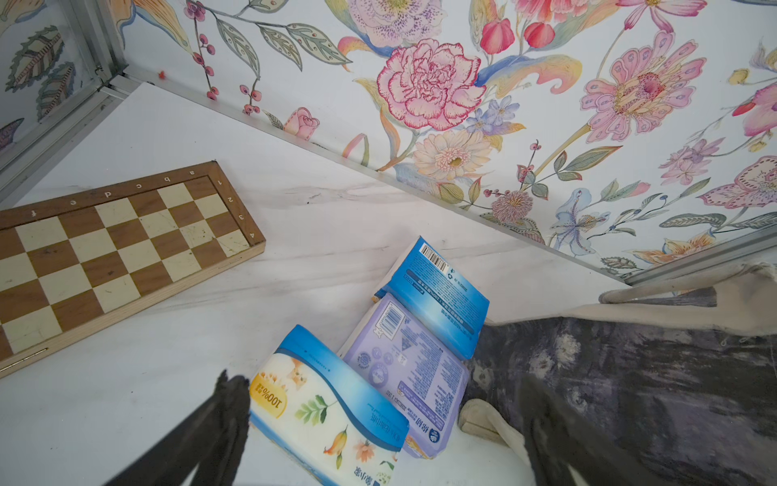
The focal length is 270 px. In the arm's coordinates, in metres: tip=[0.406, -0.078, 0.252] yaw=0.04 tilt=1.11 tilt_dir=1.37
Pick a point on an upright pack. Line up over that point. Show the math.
Upright pack: pixel (328, 412)
Going straight down, the gripper lands at: (301, 413)
Gap right in the picture ≈ 0.021 m
Gap up in the picture ≈ 0.000 m
Picture right, in the arm's axes = (cos(yaw), sin(yaw)) = (cos(0.04), sin(0.04)) = (0.999, 0.040)
Picture up, in the arm's axes = (-sin(yaw), cos(yaw)) = (-0.040, 0.999)
Move = gap right · picture right + gap up · picture up = 0.021 · (0.999, 0.040) + 0.000 · (-0.040, 0.999) = (0.021, 0.001) m
Goal = tip + move = (0.406, -0.078) + (0.021, 0.001) = (0.427, -0.077) m
Distance to move = √(0.021² + 0.001²) = 0.021 m
Lined up already (within 0.02 m)? 0.021 ≥ 0.02, so no
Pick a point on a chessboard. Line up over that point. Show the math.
Chessboard: pixel (117, 252)
Going straight down, the gripper lands at: (301, 413)
Gap right in the picture ≈ -0.177 m
Gap up in the picture ≈ 0.119 m
Picture right, in the arm's axes = (cos(yaw), sin(yaw)) = (cos(0.04), sin(0.04)) = (0.999, 0.040)
Picture up, in the arm's axes = (-sin(yaw), cos(yaw)) = (-0.040, 0.999)
Move = gap right · picture right + gap up · picture up = -0.177 · (0.999, 0.040) + 0.119 · (-0.040, 0.999) = (-0.182, 0.112) m
Goal = tip + move = (0.406, -0.078) + (-0.182, 0.112) = (0.224, 0.034) m
Distance to move = √((-0.182)² + 0.112²) = 0.214 m
Lined up already (within 0.02 m)? 0.214 ≥ 0.02, so no
